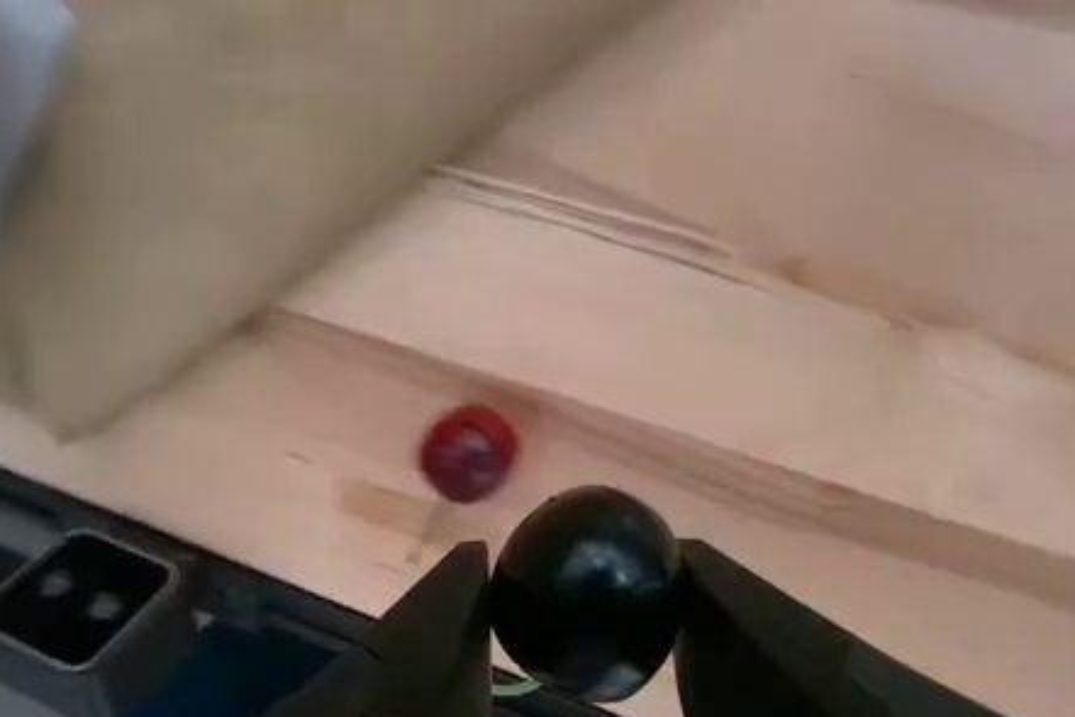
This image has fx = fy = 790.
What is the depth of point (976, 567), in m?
0.168
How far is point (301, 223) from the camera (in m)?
0.174
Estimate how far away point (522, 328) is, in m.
0.175
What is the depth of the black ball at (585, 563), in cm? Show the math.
Physical size: about 2.6 cm
Edge pixels: (585, 488), (585, 698)
Apparent size = 698 - 488 = 210 px
Depth = focal length * physical size / apparent size = 790 * 2.6 / 210 = 9.8 cm
